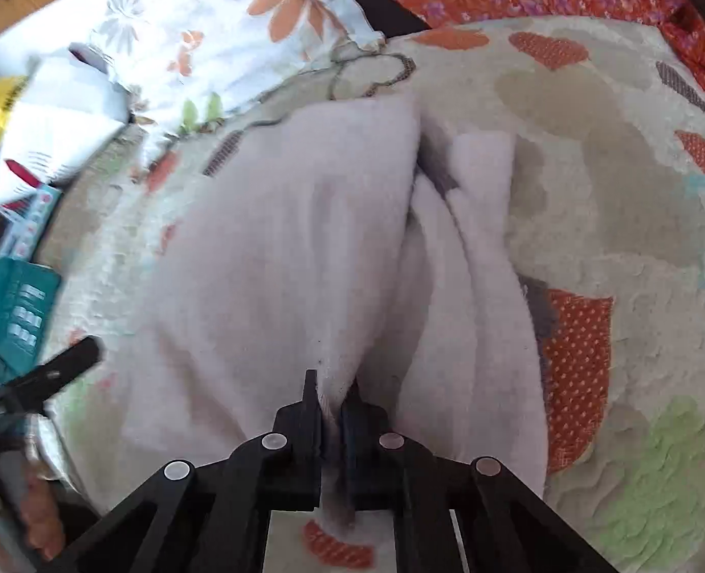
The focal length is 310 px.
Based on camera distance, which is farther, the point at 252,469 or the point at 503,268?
the point at 503,268

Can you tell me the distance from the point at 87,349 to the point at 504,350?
0.219 metres

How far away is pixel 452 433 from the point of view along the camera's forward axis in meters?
0.094

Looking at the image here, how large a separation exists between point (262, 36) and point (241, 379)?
0.385 m

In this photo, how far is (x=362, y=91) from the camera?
27.0cm

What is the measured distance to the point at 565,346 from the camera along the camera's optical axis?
0.128 m

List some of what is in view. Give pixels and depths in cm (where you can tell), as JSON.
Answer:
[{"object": "garment", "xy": [280, 263], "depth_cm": 14.3}, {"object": "teal crate", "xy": [15, 303]}]

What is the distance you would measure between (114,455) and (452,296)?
0.324m

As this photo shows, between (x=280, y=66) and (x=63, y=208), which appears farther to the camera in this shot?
(x=63, y=208)

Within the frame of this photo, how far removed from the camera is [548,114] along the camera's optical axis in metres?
0.180

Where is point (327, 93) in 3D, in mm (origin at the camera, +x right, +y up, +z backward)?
(-23, 211, -296)

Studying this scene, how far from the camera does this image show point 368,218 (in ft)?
0.417

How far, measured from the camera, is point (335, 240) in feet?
0.422

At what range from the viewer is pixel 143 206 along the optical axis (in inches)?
15.33

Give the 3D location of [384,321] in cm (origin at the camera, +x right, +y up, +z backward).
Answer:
(1.2, -1.3, -11.3)

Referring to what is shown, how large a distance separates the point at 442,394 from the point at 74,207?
81.5 cm

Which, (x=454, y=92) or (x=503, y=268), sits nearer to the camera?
(x=503, y=268)

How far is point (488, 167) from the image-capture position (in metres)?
0.146
